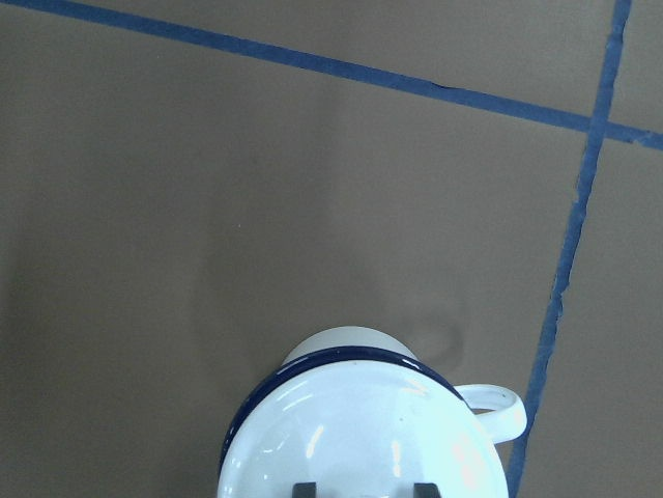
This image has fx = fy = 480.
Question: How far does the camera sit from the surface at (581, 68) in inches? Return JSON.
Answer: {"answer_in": 11.3}

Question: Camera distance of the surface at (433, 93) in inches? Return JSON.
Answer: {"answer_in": 11.4}

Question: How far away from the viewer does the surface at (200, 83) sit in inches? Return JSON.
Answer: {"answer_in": 11.6}

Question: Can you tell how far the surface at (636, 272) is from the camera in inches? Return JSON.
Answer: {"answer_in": 11.3}

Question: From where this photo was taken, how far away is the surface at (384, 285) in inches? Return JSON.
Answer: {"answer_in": 11.5}

